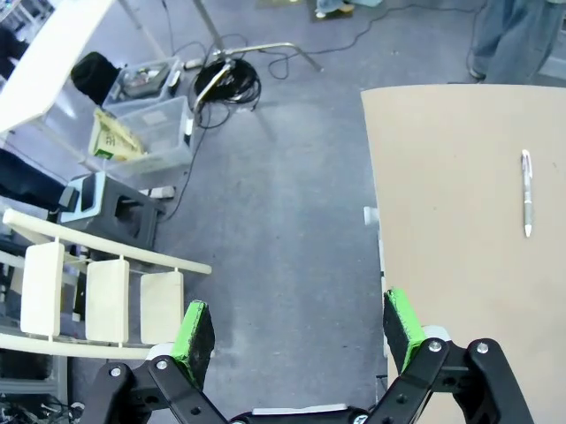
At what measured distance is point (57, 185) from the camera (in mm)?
1594

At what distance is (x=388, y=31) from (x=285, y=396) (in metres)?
2.05

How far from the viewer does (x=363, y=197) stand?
1.37 metres

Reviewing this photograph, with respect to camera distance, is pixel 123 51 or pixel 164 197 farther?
pixel 123 51

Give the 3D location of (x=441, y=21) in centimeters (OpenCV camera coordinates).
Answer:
(103.4, -126.7, 163.0)

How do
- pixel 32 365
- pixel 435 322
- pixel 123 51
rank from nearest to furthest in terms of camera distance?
pixel 435 322 < pixel 32 365 < pixel 123 51

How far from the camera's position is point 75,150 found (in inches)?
46.04

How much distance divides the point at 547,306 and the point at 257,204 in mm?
1265

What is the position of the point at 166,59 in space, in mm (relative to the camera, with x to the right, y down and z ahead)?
(-764, -1034, 1847)

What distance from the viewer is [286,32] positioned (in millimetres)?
1871

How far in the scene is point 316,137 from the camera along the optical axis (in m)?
1.53

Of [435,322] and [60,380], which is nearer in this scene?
[435,322]

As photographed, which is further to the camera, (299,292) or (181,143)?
(181,143)

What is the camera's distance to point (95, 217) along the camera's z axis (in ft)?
3.77

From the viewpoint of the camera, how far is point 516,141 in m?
0.41

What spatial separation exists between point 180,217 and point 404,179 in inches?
51.78

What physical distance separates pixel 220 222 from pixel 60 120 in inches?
79.46

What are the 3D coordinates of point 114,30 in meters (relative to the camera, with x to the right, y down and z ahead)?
(-1.740, -1.927, 2.602)

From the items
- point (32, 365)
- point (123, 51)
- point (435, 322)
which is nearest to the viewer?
point (435, 322)

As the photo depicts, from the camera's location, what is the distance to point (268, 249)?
1.39 metres

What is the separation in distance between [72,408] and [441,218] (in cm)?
186.9

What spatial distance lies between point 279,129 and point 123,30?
231.2cm

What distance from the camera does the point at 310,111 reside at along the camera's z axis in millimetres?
1588
